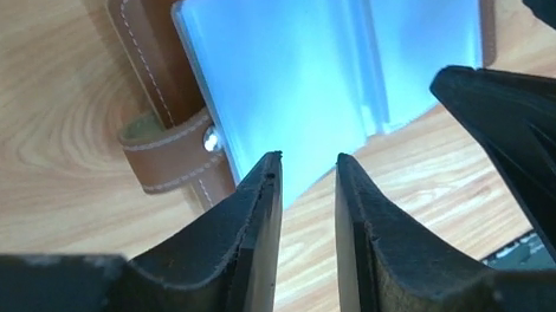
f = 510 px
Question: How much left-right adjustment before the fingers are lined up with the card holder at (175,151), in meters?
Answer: 0.040 m left.

